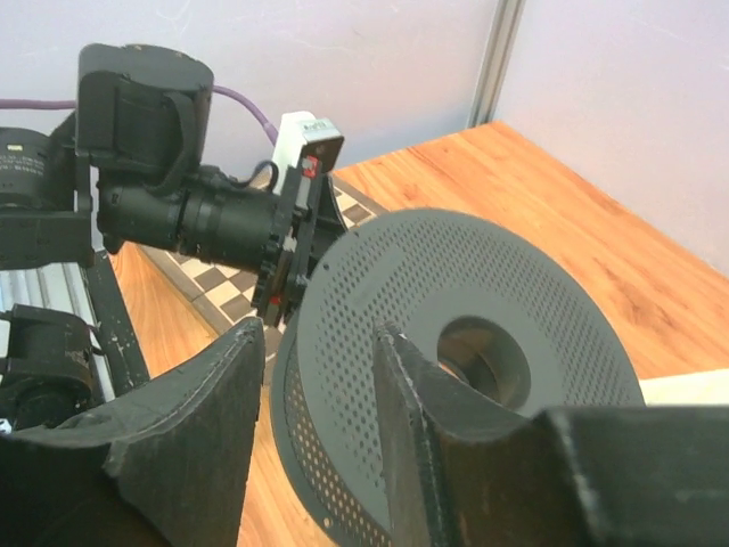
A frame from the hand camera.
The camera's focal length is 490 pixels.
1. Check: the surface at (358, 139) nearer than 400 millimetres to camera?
nope
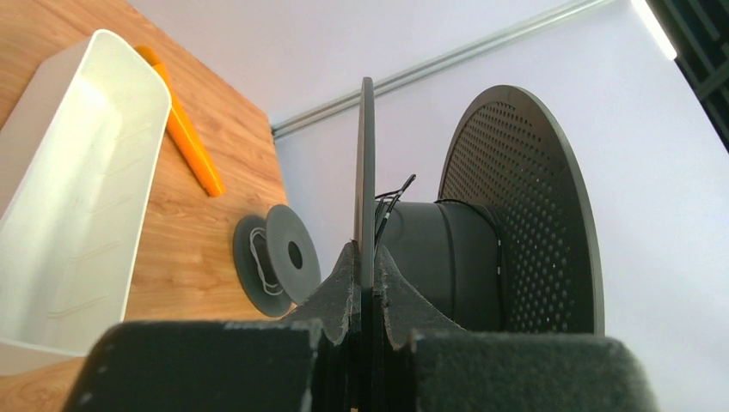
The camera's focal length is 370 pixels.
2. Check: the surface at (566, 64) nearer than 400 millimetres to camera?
nope
